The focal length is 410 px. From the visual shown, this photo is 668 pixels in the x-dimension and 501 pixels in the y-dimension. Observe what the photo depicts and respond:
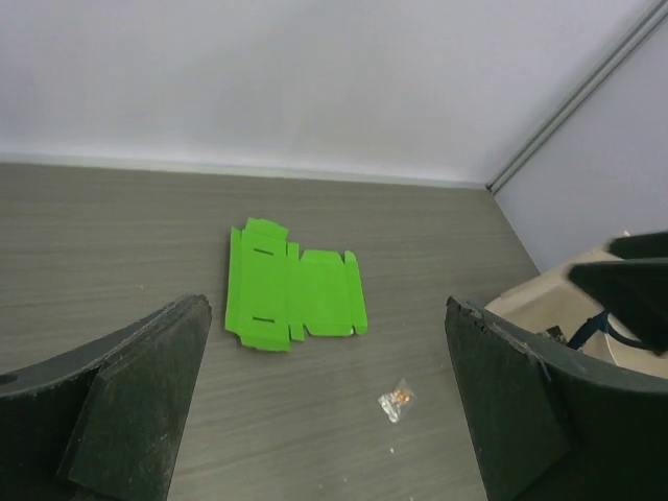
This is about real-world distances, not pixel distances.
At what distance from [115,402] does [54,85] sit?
61.3cm

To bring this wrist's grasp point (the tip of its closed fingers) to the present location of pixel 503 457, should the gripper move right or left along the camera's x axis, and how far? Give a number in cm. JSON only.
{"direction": "right", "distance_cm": 4.5}

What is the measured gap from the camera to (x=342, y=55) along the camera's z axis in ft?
2.071

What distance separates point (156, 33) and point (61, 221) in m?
0.289

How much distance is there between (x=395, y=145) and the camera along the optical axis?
841 mm

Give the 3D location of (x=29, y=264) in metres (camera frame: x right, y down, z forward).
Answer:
(-0.395, 0.015, 0.524)

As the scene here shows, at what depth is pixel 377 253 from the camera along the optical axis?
76.3 cm

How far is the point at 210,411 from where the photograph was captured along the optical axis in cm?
50.4

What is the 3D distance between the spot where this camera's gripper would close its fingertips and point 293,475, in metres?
0.433

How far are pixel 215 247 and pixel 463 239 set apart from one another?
0.523 m

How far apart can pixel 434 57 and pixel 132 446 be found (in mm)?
732

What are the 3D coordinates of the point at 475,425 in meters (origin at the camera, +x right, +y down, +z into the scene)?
(0.041, 0.051, 0.120)

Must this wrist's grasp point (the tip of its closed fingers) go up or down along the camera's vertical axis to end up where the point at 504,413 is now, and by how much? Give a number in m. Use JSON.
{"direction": "down", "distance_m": 0.021}

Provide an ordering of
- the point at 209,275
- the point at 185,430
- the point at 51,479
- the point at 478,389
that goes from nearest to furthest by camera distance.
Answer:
the point at 51,479
the point at 478,389
the point at 185,430
the point at 209,275

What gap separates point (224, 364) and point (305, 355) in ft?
0.377

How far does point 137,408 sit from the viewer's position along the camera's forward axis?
9.5 centimetres

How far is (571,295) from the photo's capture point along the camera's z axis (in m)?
0.591

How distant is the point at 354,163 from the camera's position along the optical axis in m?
0.849

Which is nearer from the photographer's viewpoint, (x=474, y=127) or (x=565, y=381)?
(x=565, y=381)

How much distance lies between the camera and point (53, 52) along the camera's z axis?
0.505 m

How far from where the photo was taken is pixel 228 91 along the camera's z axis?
622mm

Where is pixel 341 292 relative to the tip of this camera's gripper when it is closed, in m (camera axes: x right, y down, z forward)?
(0.014, 0.048, 0.527)

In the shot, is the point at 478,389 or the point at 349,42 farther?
the point at 349,42

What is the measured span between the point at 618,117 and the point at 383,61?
50.7 cm

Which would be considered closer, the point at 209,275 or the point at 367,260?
the point at 209,275

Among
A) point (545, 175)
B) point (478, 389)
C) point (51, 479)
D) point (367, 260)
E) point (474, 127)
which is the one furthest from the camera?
point (545, 175)

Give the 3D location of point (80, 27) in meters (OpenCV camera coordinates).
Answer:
(-0.308, -0.273, 0.491)
